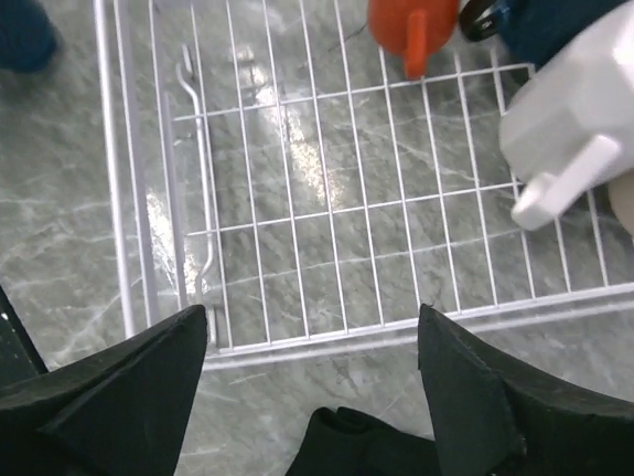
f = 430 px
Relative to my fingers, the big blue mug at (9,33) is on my left.
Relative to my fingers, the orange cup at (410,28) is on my right.
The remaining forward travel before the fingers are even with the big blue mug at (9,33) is 25 cm.
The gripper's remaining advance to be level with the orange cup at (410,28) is 21 cm.
